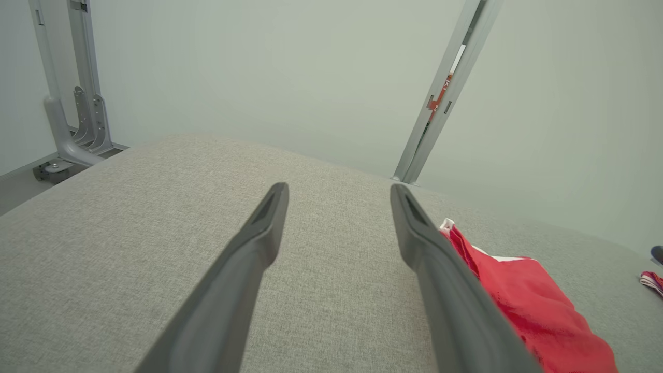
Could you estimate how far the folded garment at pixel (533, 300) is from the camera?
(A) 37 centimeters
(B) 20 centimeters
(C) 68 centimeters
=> B
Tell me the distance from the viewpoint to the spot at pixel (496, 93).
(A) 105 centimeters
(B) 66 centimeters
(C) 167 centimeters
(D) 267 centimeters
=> B
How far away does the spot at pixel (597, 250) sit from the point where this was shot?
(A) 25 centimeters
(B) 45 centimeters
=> B
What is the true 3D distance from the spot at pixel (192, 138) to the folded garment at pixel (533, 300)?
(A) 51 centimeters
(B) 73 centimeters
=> A
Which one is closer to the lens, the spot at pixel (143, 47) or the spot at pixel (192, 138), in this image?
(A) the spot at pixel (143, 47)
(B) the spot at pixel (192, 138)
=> B
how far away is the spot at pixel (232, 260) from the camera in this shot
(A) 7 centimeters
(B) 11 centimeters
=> A
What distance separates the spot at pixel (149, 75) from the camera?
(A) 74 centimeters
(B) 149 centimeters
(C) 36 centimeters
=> A
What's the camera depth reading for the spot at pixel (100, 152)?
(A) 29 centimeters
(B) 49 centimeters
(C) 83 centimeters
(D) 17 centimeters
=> C
